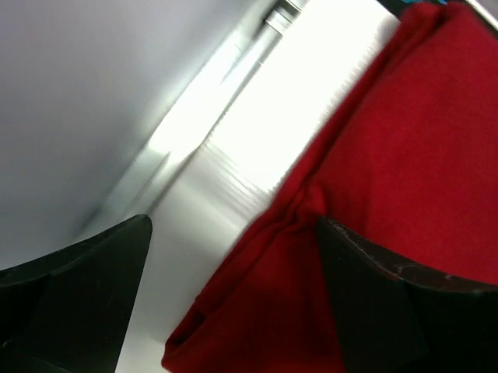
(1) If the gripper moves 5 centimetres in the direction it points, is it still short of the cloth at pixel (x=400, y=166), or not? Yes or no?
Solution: No
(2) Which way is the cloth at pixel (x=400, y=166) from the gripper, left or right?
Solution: Right
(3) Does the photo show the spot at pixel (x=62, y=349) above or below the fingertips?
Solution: Below
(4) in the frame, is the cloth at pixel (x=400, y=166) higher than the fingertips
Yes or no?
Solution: Yes
